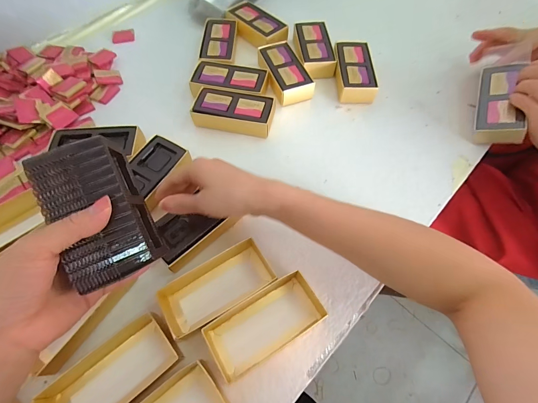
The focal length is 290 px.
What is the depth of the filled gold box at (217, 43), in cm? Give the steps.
Edges: (217, 18), (217, 61)
Actual size ≈ 7.6 cm
Size in pixels = 61 - 18 = 43 px
Depth = focal length × actual size / size in pixels = 290 × 7.6 / 43 = 51.3 cm
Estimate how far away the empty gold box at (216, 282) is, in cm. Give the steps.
Edges: (164, 317), (263, 256)
Actual size ≈ 13.1 cm
Size in pixels = √((263 - 164)² + (317 - 256)²) = 116 px
Depth = focal length × actual size / size in pixels = 290 × 13.1 / 116 = 32.8 cm
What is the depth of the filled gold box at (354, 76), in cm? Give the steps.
Edges: (356, 42), (356, 104)
Actual size ≈ 10.3 cm
Size in pixels = 104 - 42 = 62 px
Depth = focal length × actual size / size in pixels = 290 × 10.3 / 62 = 48.2 cm
